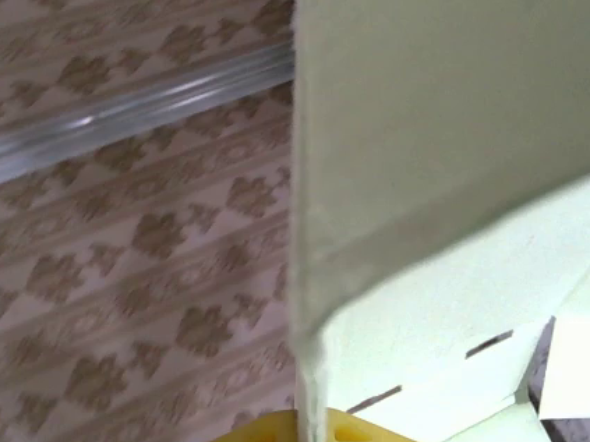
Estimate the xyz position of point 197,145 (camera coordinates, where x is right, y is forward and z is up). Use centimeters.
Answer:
(-13.8, 77.5, 10.6)

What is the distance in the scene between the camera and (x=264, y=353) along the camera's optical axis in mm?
661

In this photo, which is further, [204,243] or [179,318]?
[204,243]

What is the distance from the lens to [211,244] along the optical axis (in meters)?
0.71

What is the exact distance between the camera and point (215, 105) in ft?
2.65

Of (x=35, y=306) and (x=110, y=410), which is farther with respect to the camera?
(x=35, y=306)

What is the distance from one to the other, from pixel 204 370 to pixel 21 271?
10.16 inches

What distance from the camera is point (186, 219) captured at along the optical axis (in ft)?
2.38

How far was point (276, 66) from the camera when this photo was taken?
2.705ft

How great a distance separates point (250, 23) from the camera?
2.490 ft

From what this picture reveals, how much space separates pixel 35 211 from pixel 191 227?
0.661ft

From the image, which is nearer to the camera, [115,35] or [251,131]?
[115,35]

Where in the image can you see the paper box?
(504, 67)

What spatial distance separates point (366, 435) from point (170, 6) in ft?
2.21

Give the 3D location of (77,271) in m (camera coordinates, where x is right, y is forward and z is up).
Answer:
(-0.271, 0.677, -0.063)

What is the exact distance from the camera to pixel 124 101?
2.472 ft

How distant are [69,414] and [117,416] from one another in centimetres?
5.4

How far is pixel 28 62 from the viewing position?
0.63 metres
